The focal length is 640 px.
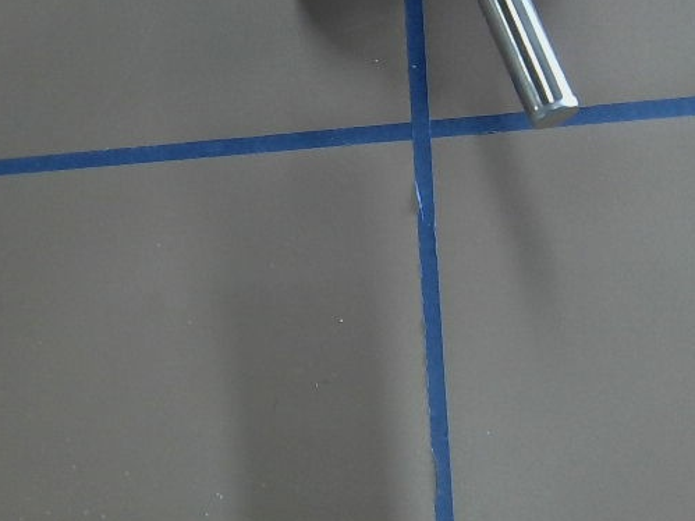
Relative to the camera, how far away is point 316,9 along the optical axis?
363mm

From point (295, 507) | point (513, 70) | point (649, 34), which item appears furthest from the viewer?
point (295, 507)

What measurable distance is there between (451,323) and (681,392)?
0.124m

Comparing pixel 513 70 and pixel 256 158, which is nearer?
pixel 513 70

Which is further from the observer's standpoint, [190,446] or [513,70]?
[190,446]

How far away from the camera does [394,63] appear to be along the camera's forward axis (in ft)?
1.170

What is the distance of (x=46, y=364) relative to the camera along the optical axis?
1.299 feet

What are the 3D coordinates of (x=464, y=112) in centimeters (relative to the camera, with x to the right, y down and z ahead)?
(6.5, -8.2, 35.1)

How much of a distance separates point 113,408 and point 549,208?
10.91 inches

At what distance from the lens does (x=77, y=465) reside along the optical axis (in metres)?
0.394

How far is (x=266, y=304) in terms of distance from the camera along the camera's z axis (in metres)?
0.372

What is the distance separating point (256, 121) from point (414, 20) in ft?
0.348

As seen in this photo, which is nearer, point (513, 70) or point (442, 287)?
point (513, 70)

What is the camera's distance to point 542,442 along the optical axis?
0.348 meters

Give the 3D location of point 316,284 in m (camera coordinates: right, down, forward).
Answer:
(-0.017, 0.014, 0.367)

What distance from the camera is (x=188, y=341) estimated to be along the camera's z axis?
381 millimetres

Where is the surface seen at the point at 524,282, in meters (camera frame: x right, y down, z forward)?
(0.096, 0.012, 0.348)

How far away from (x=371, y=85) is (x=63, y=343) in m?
0.238

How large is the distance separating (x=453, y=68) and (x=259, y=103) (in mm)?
112

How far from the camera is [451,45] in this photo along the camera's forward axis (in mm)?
351

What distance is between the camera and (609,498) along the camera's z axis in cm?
34.3

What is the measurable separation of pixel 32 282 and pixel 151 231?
0.268ft

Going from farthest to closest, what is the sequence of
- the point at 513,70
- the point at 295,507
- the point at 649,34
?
the point at 295,507
the point at 649,34
the point at 513,70
